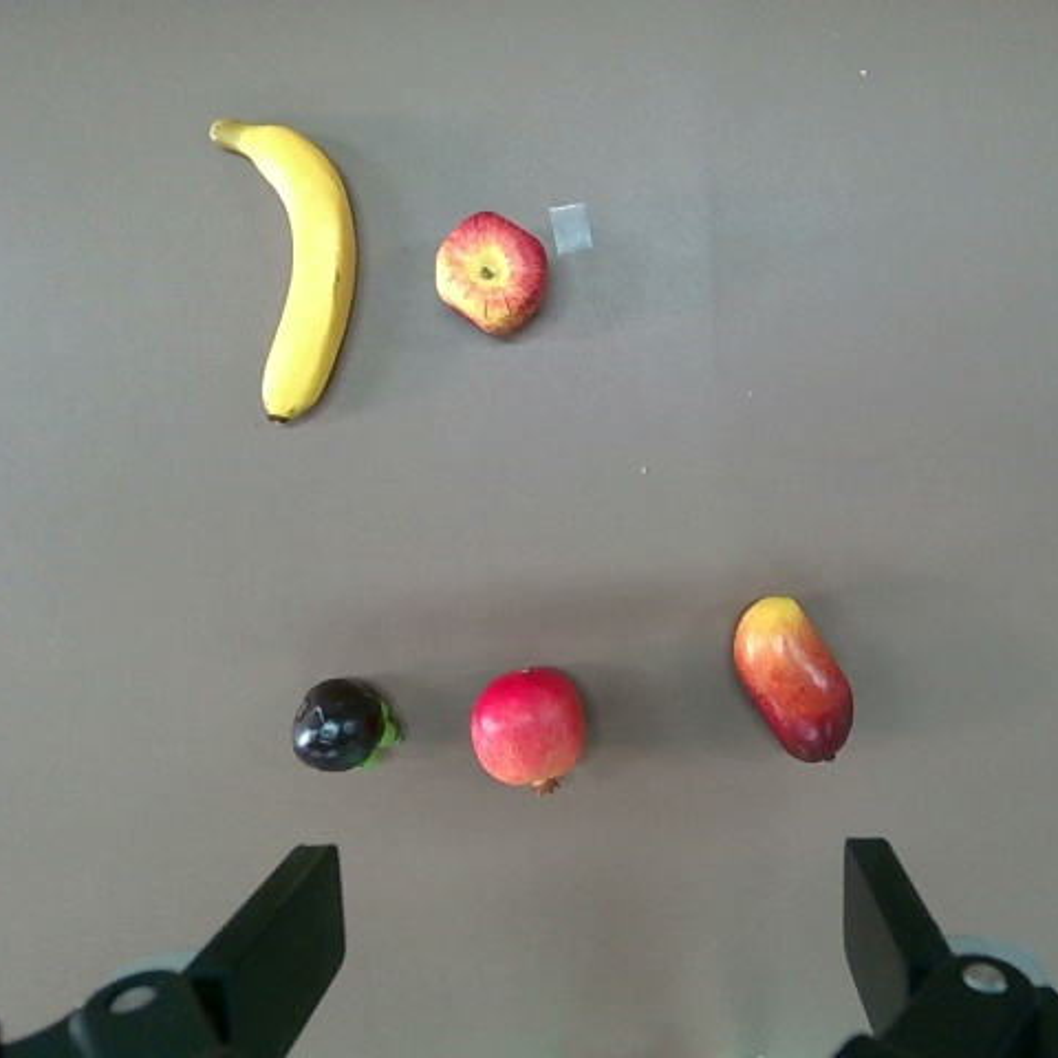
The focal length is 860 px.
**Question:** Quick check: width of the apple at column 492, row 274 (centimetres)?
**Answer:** 6.8 cm

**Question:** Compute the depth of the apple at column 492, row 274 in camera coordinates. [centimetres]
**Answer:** 51.5 cm

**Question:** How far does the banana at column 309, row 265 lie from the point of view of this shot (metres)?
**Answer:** 0.530 m

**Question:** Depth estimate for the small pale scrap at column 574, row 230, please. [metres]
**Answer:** 0.565 m

